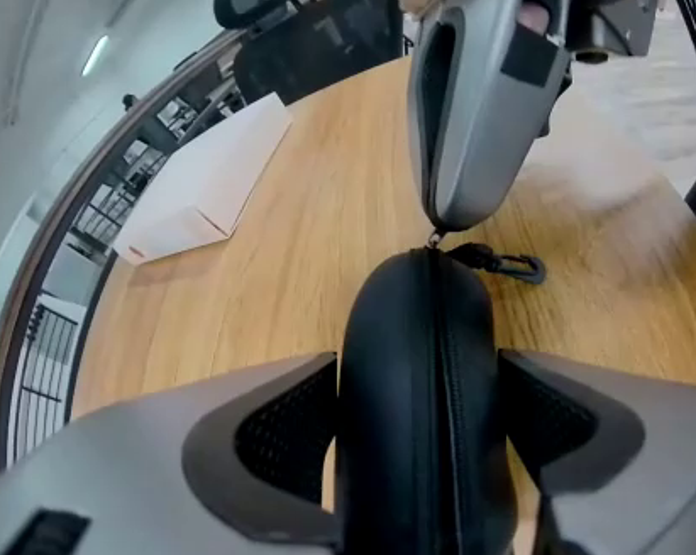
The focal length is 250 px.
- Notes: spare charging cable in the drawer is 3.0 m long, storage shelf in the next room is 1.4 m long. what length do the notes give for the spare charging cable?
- The notes put the spare charging cable at 3.0 m.
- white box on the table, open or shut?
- Shut
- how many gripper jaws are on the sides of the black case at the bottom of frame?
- There are two, one on each side.
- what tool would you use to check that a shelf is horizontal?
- A spirit level
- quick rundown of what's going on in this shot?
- A gripper is holding a black zippered case over a wood-look tabletop, while a second grey gripper reaches in at the far end of its zipper. A black clip hangs off the case and a white box sits on the table to the left. Behind the table there's a dark chair and what looks like an office.
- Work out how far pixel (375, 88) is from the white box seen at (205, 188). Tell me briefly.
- That's roughly 26.5 centimeters.
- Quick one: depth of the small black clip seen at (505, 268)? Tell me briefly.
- Depth: 12.3 centimeters.
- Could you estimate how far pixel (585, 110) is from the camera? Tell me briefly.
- Looks like 12.7 centimeters.
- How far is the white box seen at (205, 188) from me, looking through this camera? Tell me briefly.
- It's 26.6 centimeters away.
